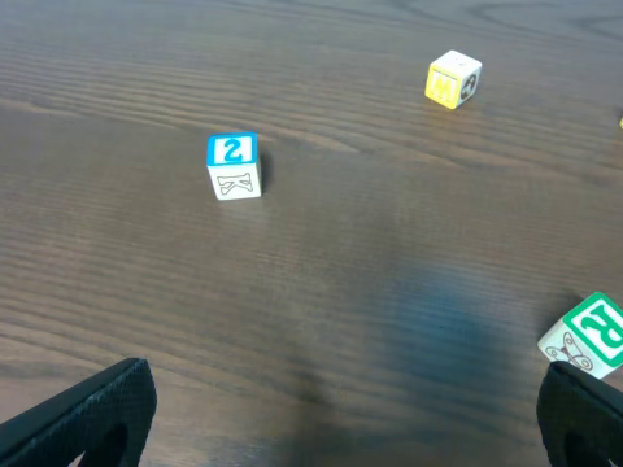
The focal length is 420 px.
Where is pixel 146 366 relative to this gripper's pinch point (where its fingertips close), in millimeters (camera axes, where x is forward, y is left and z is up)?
(2, 43, 4)

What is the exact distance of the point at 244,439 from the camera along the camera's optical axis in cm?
19.2

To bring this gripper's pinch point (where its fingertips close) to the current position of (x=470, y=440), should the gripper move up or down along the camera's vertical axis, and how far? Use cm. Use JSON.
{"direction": "down", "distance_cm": 6.1}

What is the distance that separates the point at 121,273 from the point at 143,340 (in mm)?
47

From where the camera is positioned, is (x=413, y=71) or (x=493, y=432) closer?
(x=493, y=432)

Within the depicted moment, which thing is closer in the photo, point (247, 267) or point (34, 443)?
point (34, 443)

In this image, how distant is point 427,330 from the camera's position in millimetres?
219

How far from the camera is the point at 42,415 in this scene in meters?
0.069

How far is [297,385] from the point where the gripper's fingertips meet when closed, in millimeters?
118

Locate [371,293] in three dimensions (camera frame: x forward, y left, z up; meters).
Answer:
(0.234, -0.034, -0.034)

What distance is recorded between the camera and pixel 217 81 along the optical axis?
1.197ft

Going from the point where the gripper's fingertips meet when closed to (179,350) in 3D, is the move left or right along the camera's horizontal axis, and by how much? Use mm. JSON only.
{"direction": "left", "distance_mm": 73}

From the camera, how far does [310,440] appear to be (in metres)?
0.190

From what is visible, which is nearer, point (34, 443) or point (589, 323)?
point (34, 443)

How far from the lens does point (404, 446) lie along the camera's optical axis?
18.6cm

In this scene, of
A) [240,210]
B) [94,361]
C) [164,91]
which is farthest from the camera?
[164,91]

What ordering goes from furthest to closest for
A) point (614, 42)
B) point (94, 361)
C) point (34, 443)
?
point (614, 42), point (94, 361), point (34, 443)

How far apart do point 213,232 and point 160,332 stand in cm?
6.7

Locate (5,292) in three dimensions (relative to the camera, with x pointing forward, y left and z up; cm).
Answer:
(24.4, 16.8, -3.3)

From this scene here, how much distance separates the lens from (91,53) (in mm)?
396

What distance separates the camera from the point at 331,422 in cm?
19.4

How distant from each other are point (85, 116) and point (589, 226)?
37.4 cm

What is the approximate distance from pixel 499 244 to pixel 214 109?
0.775 ft

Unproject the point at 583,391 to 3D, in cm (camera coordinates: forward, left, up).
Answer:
(7.5, -5.1, -3.0)

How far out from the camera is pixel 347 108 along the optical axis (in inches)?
13.27

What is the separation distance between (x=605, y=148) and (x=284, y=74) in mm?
265
